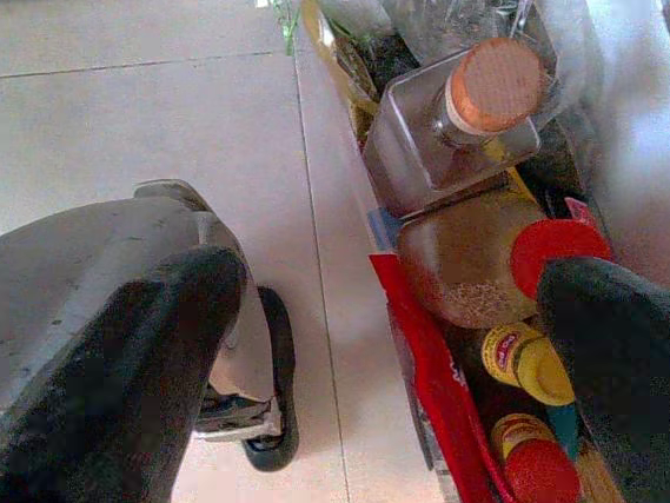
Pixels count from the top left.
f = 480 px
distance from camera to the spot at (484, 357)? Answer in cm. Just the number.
21.1
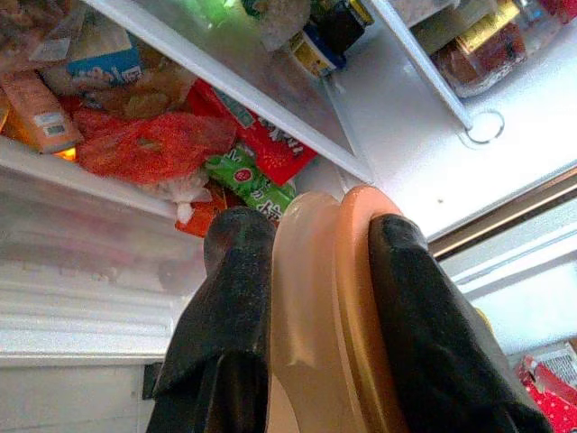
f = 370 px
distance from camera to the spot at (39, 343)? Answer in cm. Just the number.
57.3
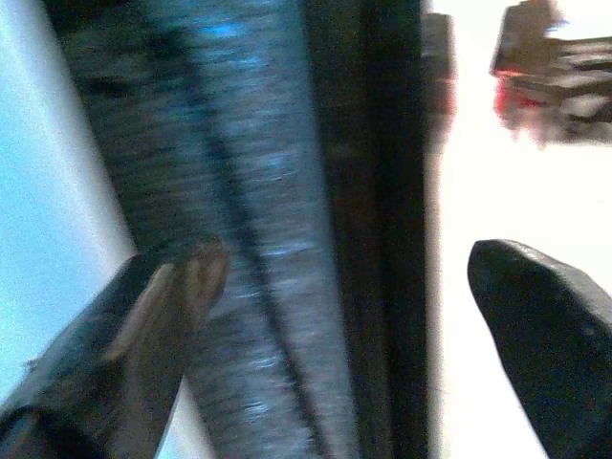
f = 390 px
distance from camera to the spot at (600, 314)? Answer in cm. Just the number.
6.1
